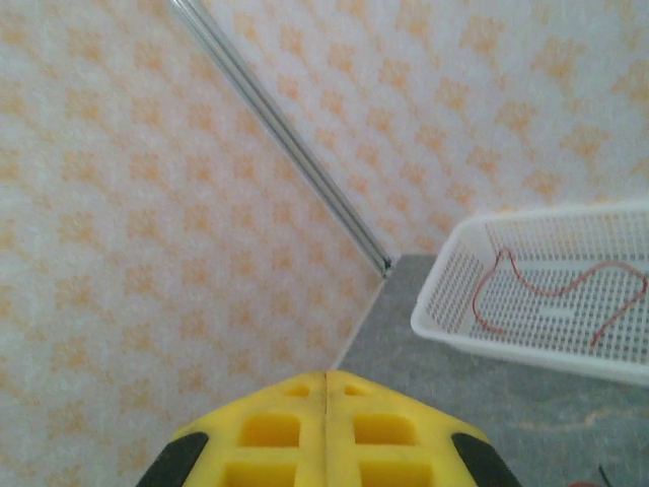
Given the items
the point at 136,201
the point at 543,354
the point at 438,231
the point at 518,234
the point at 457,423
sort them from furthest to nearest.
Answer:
the point at 438,231 > the point at 518,234 > the point at 136,201 > the point at 543,354 > the point at 457,423

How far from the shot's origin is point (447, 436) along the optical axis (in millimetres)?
62

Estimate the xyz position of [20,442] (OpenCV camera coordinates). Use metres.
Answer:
(-0.423, 0.278, 0.541)

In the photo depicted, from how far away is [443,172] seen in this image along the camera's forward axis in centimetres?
70.5

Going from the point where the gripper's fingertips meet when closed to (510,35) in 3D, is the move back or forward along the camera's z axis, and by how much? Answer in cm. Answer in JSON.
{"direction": "forward", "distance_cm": 38.7}

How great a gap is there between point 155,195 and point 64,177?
0.433ft

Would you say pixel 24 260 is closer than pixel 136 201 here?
Yes

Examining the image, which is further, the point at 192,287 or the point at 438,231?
the point at 438,231

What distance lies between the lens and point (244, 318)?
30.35 inches

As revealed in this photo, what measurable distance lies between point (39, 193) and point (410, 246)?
0.710 m

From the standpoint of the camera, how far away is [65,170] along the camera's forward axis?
58.4cm

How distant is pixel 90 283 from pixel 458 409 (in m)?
0.596

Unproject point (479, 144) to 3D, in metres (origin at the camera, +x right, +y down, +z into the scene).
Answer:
(0.237, -0.150, 0.621)

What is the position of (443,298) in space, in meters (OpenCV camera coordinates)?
(0.198, 0.101, 0.680)

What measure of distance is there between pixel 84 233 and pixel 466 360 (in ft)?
2.094

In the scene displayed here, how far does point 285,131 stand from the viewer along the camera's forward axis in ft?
2.676

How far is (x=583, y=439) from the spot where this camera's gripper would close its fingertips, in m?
0.544

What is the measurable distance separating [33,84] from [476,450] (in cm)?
71.7

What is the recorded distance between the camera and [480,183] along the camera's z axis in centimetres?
67.8

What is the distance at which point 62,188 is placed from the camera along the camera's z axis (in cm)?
58.1

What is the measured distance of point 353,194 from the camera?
89.2 cm

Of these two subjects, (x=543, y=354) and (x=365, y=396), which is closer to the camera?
(x=365, y=396)

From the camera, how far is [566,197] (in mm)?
609

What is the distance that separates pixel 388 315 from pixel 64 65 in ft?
2.349

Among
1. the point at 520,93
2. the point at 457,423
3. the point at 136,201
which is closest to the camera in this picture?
the point at 457,423

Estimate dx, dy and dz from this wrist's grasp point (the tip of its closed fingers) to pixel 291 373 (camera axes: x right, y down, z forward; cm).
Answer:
(-7.9, 24.7, 74.3)

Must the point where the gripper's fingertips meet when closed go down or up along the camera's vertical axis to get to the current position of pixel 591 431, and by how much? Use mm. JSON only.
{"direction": "down", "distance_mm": 201}
